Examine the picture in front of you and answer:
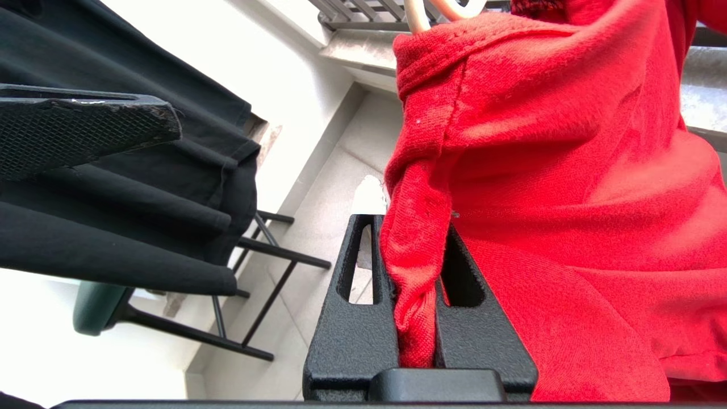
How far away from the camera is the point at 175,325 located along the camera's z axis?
114.4 centimetres

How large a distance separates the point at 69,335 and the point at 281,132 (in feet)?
3.389

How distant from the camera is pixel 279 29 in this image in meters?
1.324

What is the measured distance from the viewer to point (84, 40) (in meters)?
0.633

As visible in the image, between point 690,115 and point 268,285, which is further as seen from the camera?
point 268,285

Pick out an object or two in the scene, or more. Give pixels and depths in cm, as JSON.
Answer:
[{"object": "black garment", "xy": [114, 199], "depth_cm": 51.9}]

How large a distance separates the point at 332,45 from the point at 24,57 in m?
0.958

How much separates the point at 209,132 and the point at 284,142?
790 millimetres

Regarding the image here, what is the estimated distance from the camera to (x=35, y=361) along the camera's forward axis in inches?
48.83

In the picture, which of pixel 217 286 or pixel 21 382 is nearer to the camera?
pixel 217 286

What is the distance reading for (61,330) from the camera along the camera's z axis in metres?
1.261

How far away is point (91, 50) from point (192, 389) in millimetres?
1444

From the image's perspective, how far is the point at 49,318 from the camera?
1231 mm

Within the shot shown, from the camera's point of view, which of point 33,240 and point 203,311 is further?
point 203,311

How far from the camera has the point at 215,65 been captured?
1.263m

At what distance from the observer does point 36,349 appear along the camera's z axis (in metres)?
1.232

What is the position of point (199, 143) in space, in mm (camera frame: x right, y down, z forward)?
(-298, -111, 659)

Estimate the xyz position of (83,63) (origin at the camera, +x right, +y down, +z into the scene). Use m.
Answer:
(-0.460, -0.230, 0.597)
